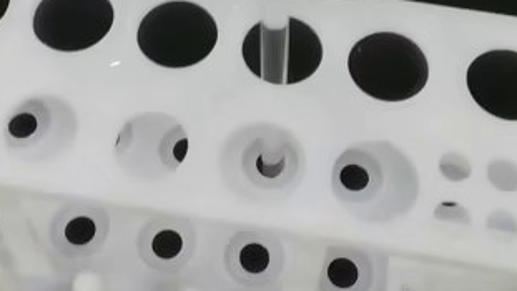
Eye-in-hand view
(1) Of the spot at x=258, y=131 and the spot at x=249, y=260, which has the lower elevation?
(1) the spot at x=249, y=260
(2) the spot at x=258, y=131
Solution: 1
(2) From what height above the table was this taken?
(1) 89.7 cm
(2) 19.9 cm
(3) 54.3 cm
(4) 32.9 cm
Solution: 4
